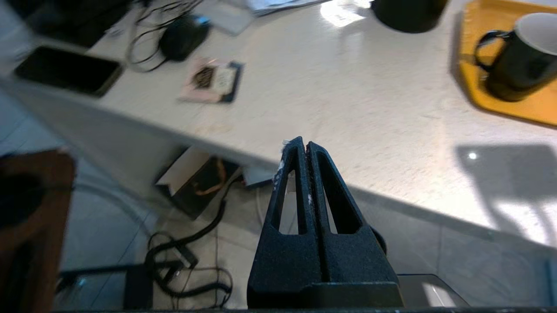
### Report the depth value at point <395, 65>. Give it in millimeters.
Approx. 481 mm

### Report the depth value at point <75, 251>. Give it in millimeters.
Approx. 1142 mm

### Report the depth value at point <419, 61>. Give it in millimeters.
Approx. 484 mm

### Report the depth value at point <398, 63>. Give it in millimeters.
Approx. 483 mm

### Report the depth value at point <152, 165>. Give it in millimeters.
Approx. 939 mm

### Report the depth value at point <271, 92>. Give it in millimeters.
Approx. 451 mm

